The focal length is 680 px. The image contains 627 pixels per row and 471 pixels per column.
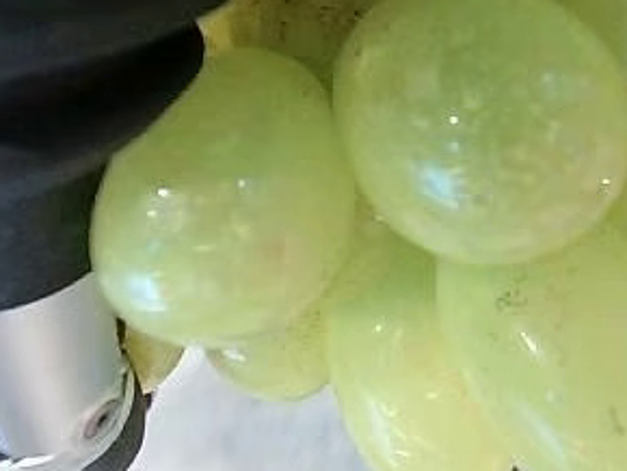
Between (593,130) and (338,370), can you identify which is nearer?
(593,130)

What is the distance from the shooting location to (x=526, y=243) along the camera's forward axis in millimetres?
66

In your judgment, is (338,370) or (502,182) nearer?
(502,182)

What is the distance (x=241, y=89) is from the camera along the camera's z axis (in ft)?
0.24

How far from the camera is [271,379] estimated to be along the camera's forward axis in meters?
0.10

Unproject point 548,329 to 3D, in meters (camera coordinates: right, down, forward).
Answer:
(0.024, 0.010, 0.069)

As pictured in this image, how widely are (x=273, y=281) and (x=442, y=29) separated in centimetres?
3.1

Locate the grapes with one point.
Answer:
(597, 154)

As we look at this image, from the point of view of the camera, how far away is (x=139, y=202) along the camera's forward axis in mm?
71

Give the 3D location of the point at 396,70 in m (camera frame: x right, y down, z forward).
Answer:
(0.008, -0.016, 0.066)

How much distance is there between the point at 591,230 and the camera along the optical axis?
0.07 m

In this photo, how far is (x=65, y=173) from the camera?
65 millimetres

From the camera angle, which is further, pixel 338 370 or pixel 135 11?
pixel 338 370

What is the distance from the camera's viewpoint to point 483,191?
63mm

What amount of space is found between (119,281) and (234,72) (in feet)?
0.08

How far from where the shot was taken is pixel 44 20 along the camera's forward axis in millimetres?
52
